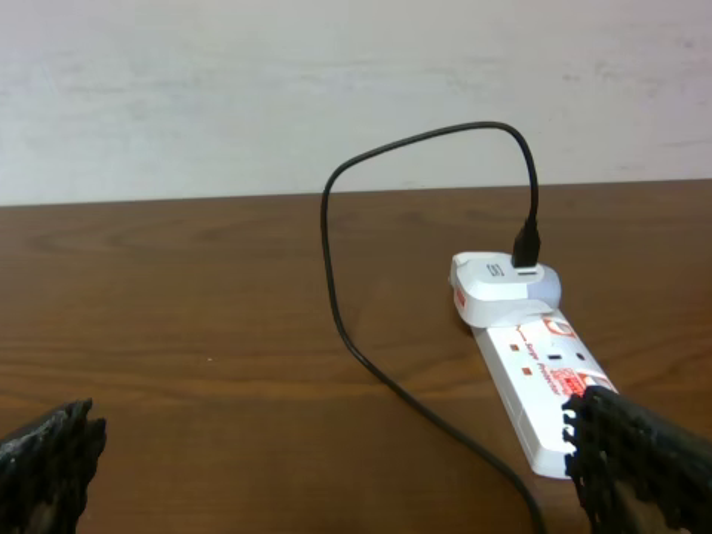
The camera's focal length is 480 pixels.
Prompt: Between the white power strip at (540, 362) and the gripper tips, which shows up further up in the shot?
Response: The white power strip at (540, 362)

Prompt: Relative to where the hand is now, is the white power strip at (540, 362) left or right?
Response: Right

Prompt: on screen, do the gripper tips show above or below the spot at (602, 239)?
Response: Below

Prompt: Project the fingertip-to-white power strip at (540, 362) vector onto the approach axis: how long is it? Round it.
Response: 17 centimetres

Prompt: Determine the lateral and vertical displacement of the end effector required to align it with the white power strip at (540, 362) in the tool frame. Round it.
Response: Right: 14 centimetres / down: 11 centimetres

